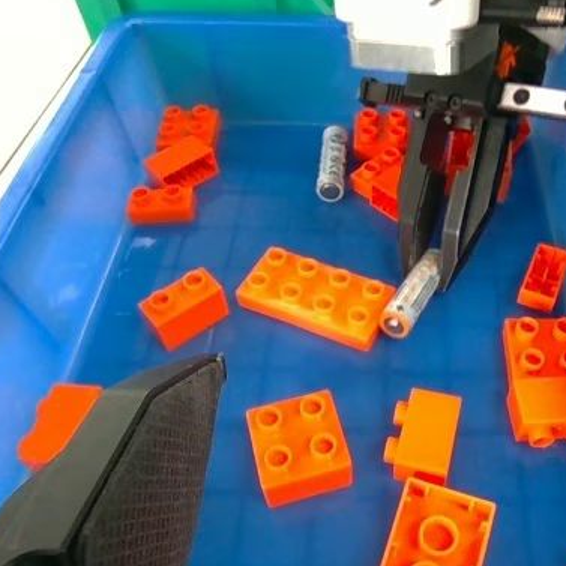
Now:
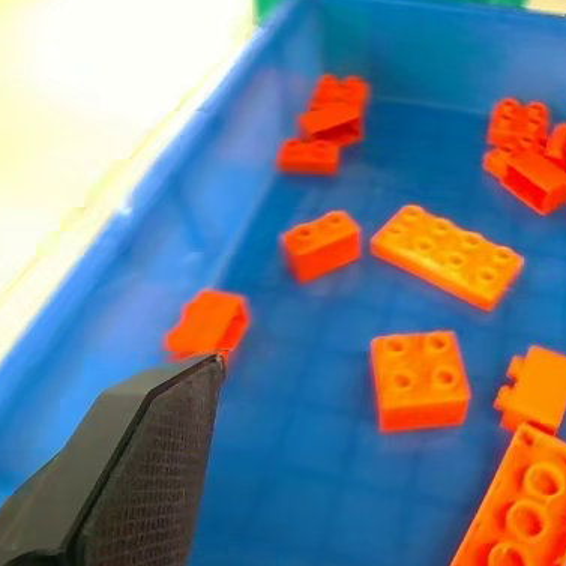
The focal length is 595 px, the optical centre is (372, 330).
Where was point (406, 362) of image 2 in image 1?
[282, 434]
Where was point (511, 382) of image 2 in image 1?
[396, 431]
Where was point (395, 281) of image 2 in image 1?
[268, 333]
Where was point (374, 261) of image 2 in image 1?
[244, 315]
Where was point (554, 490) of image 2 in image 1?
[449, 543]
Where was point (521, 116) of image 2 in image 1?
[382, 127]
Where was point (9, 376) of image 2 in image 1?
out of view
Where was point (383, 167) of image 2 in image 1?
[244, 203]
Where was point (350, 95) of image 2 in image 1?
[200, 126]
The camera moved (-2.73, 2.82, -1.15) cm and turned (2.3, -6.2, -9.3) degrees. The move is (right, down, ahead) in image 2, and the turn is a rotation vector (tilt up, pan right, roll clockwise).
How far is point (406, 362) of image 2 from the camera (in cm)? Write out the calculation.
Same point in image 1: (282, 434)
Lens distortion: small
Without the rotation = (282, 434) rotated by (-2.3, 6.2, 9.3) degrees = (329, 447)
Shift in y = 447 - 362 = 85 px
Pixels from centre = 447 - 330 = 117 px
Depth = (focal length × move down - pixels from centre × move ahead) / shift = (595 × 2.82 - 117 × (-1.15)) / 85 = (1677.9 - (-134.55)) / 85 = 1812.45 / 85 = 21.3 cm
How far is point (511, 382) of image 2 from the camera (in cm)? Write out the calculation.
Same point in image 1: (396, 431)
Lens distortion: small
Without the rotation = (396, 431) rotated by (-2.3, 6.2, 9.3) degrees = (442, 465)
Shift in y = 465 - 382 = 83 px
Pixels from centre = 465 - 330 = 135 px
Depth = (focal length × move down - pixels from centre × move ahead) / shift = (595 × 2.82 - 135 × (-1.15)) / 83 = (1677.9 - (-155.25)) / 83 = 1833.15 / 83 = 22.1 cm
